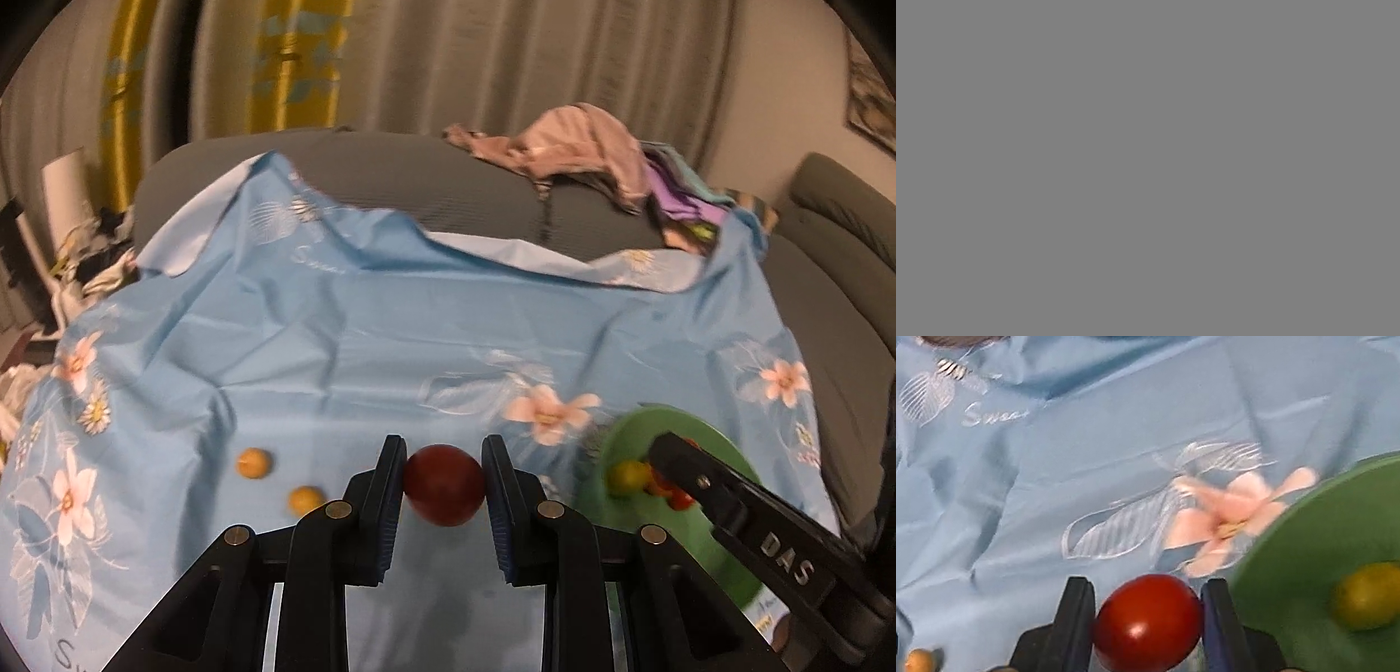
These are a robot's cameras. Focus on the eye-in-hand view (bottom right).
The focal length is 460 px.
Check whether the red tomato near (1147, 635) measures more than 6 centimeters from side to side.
No
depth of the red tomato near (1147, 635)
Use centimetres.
10.7 centimeters
